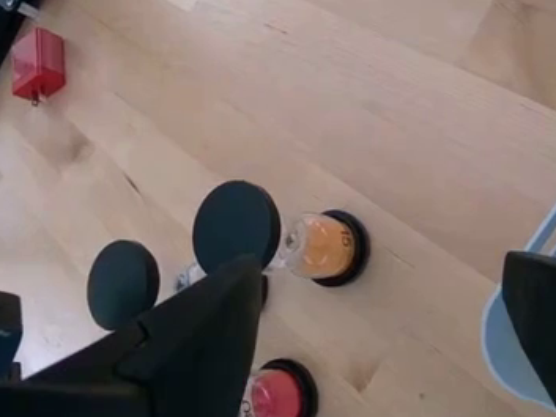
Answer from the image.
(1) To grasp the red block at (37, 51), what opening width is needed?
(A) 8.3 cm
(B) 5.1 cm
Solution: B
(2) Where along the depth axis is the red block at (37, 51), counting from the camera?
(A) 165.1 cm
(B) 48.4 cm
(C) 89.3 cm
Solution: B
